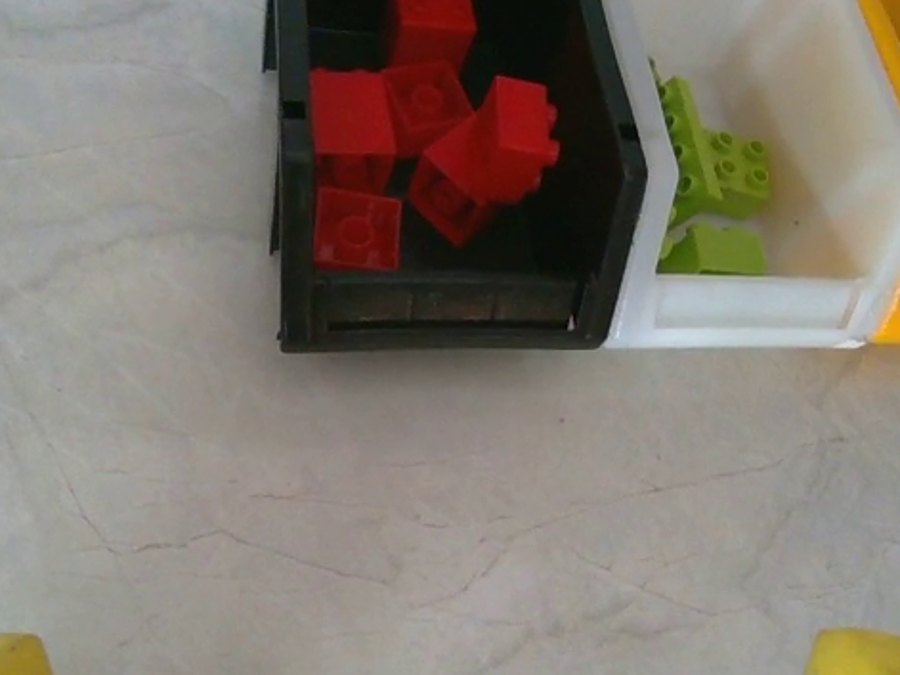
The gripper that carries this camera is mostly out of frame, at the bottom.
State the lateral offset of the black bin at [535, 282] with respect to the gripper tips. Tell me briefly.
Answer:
Maybe 4.0 centimeters right.
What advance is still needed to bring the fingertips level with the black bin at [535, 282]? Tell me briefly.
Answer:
18.5 centimeters along the approach axis.
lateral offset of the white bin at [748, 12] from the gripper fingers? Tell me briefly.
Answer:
From here, 15.6 centimeters right.
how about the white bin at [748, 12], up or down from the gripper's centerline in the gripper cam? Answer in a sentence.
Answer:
Move the hand up.
